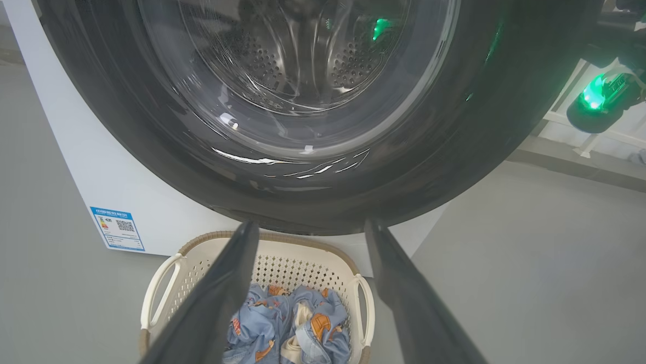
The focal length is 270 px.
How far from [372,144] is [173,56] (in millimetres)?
255

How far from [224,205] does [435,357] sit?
34.7 centimetres

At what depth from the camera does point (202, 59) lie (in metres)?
0.322

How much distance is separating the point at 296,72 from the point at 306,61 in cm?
1.9

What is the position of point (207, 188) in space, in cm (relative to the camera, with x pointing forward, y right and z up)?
(35.8, -15.4, -0.9)

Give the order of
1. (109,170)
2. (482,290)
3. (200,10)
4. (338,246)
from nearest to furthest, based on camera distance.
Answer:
(200,10)
(109,170)
(338,246)
(482,290)

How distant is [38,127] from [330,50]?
91.7 cm

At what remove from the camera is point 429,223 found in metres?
0.464

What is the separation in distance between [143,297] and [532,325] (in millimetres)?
795

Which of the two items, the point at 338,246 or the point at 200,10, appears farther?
the point at 338,246

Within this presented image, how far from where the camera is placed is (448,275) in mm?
649

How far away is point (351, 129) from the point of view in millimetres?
361

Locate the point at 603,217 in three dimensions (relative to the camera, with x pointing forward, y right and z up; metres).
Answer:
(1.032, 1.098, -0.138)

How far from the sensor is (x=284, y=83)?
35.6 cm

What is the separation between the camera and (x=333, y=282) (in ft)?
1.598

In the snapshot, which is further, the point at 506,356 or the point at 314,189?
the point at 506,356

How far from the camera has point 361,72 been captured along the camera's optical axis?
1.113 ft

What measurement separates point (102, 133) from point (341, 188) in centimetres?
31.8

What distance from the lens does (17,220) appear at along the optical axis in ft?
1.672

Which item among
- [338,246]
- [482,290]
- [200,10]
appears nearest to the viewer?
[200,10]

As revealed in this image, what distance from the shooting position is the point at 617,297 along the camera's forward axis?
71.2cm

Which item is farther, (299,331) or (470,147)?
(299,331)

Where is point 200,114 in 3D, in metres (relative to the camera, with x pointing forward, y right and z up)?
(0.333, -0.153, 0.084)
